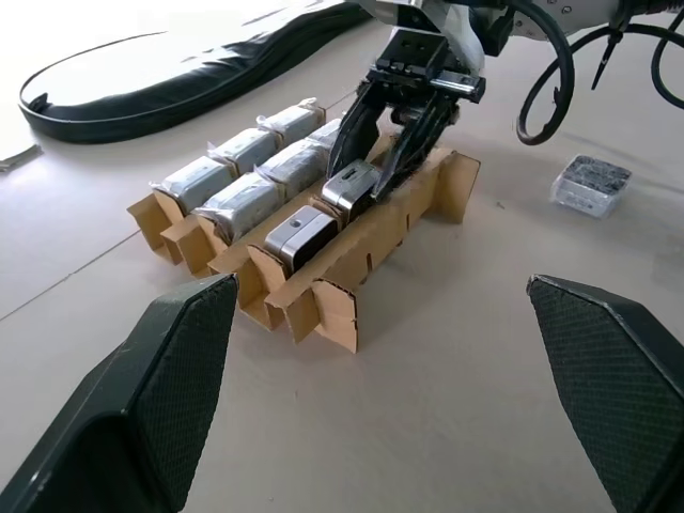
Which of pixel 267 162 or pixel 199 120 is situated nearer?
pixel 267 162

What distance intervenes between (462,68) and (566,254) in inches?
5.22

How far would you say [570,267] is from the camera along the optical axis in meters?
0.257

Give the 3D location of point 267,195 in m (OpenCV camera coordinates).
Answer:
(-0.046, -0.039, 0.257)

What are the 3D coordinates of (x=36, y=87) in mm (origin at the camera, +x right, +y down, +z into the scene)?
(-313, -176, 426)

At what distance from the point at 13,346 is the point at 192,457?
0.213m

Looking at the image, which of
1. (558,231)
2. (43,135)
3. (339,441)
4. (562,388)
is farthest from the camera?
(43,135)

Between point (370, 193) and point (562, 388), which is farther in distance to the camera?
point (370, 193)

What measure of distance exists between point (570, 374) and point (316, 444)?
0.127 m

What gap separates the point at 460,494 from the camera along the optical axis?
0.167m

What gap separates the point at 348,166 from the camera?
260 mm

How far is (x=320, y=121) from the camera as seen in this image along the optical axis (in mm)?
340

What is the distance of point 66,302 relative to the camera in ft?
0.801

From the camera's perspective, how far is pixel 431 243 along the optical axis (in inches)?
10.85

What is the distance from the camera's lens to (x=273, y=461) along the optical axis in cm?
17.8

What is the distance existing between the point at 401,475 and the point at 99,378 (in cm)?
14.6

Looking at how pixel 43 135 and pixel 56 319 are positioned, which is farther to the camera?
pixel 43 135

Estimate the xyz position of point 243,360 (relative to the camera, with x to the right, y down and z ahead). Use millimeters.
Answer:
(-50, 51, 213)

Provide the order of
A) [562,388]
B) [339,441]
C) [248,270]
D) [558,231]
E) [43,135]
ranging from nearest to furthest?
[562,388] → [339,441] → [248,270] → [558,231] → [43,135]

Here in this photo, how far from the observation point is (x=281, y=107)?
0.425 m

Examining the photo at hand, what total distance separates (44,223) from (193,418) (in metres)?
0.288

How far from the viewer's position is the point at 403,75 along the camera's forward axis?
0.817 ft

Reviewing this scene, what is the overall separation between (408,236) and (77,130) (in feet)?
1.032
